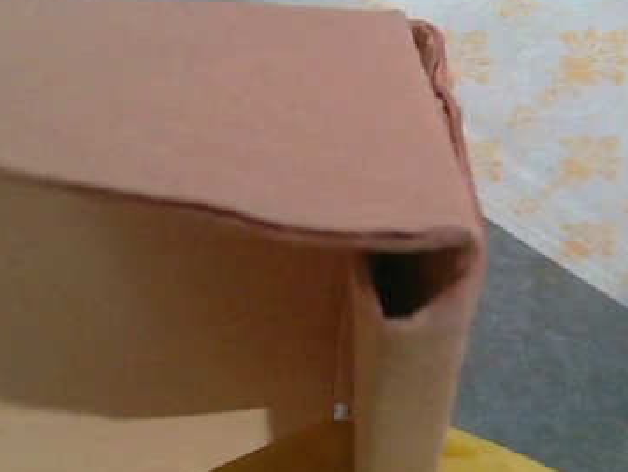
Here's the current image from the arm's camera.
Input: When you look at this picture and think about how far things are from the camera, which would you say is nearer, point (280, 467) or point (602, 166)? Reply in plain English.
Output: In this photo, of point (280, 467) and point (602, 166), the one closer to the camera is point (280, 467).
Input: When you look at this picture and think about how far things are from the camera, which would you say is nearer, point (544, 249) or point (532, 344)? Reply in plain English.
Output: In this photo, of point (544, 249) and point (532, 344), the one closer to the camera is point (532, 344).
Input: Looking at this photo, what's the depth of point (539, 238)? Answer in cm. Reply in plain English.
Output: Along the camera's viewing axis, point (539, 238) is 59.0 centimetres out.
